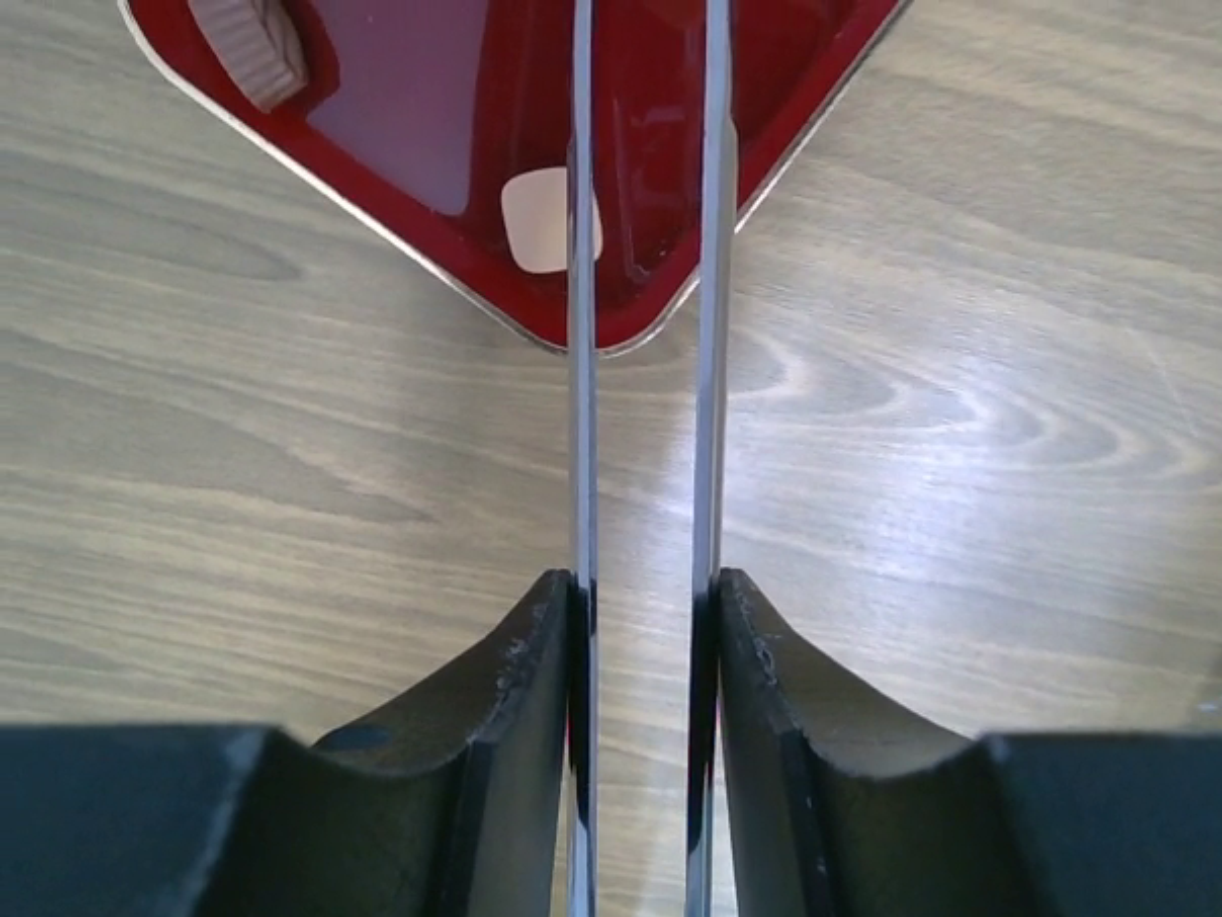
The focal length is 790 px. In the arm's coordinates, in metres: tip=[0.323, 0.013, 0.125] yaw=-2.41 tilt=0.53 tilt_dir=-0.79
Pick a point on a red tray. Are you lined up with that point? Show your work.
Red tray: at (433, 100)
Going straight down, the gripper lands at: (659, 419)
Error right in the picture ≈ -0.065 m
Error up in the picture ≈ 0.096 m
Picture right, in the arm's axes = (cos(yaw), sin(yaw)) = (cos(-2.41), sin(-2.41)) = (-0.744, -0.668)
Picture up, in the arm's axes = (-sin(yaw), cos(yaw)) = (0.668, -0.744)
Move = error right · picture right + error up · picture up = -0.065 · (-0.744, -0.668) + 0.096 · (0.668, -0.744) = (0.112, -0.028) m
Target = tip + move = (0.323, 0.013) + (0.112, -0.028) = (0.435, -0.015) m
Distance to move = √(0.112² + (-0.028)²) = 0.115 m
Lined up (within 0.02 m)? 0.115 ≥ 0.02, so no
